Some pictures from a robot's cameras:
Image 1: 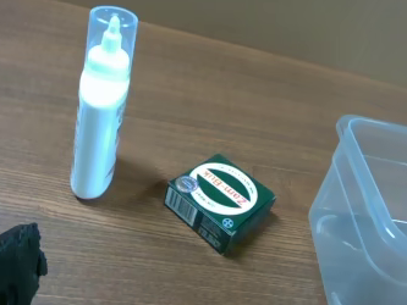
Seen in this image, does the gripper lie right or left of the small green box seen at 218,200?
right

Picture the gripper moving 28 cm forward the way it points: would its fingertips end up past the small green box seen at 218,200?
yes

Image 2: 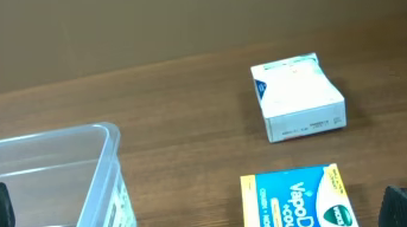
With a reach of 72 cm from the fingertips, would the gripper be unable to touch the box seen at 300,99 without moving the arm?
no

